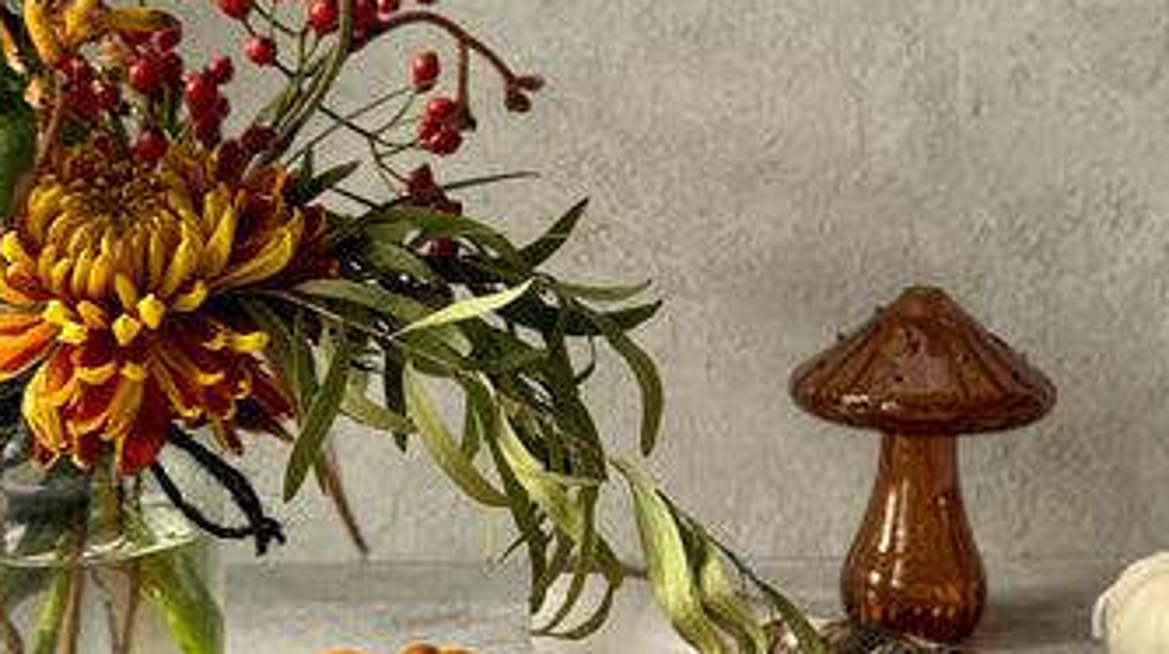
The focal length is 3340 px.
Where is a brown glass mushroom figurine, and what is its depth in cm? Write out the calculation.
Pixel: (918, 466)
Endpoints: (915, 631), (925, 288)
Size in pixels = √((925 − 915)² + (631 − 288)²) = 343 px
Physical size ≈ 9.3 cm
Depth = focal length × physical size ÷ size in pixels = 3340 × 9.3 ÷ 343 = 90.6 cm
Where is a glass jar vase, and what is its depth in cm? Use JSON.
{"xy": [71, 645], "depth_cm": 74.6}
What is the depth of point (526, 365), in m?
0.72
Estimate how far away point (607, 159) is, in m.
0.99
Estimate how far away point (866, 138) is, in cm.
99.7
